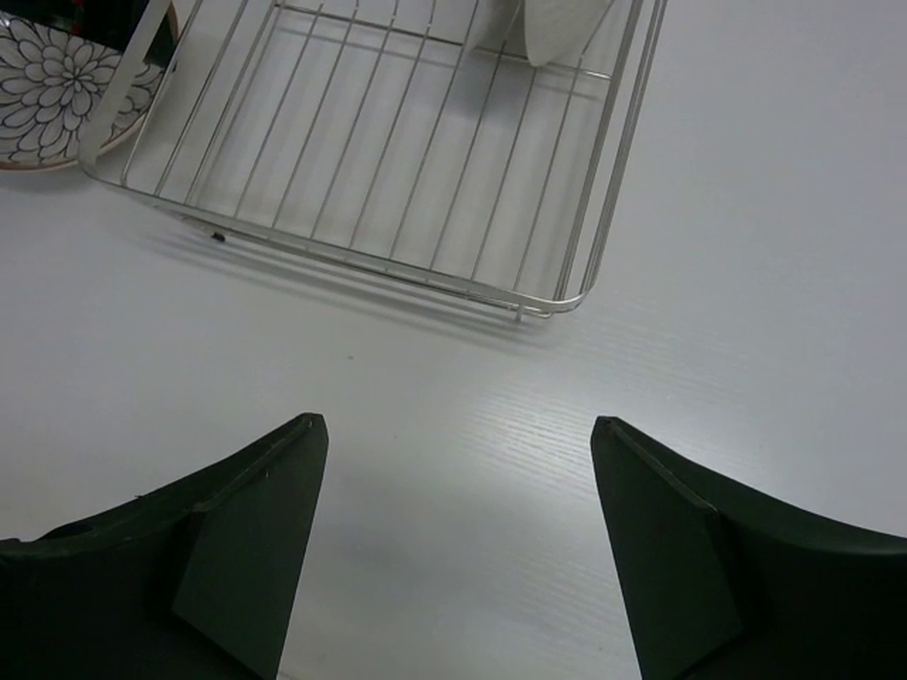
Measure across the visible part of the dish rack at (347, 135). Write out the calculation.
Physical size ~ 34.4 cm
Edge pixels: (128, 48), (624, 165)
Size in pixels = sqrt((624 - 128)**2 + (165 - 48)**2) = 510 px
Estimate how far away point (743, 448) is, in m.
0.372
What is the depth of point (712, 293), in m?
0.396
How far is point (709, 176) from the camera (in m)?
0.417
